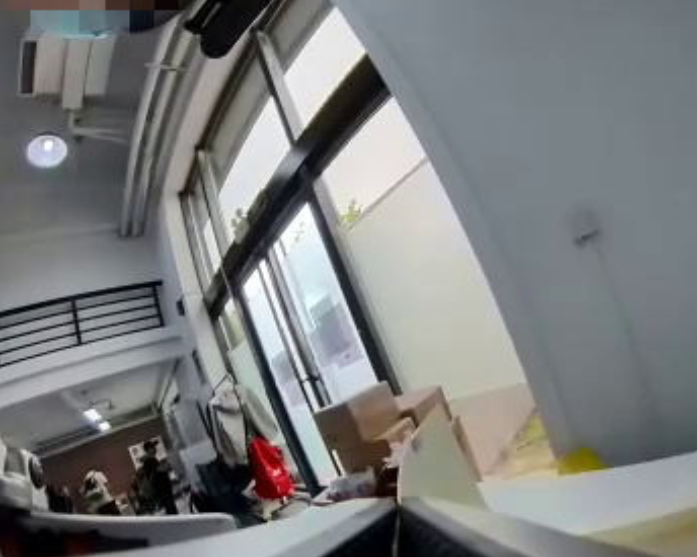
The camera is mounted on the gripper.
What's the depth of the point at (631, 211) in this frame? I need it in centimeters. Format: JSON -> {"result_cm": 67.5}
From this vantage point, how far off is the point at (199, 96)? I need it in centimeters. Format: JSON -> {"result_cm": 335.7}
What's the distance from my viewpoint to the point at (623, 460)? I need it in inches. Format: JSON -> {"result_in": 25.0}
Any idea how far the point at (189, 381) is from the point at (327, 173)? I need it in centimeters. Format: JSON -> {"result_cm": 400.4}
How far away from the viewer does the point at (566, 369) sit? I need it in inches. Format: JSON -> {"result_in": 32.0}
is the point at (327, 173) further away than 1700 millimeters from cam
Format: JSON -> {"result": true}
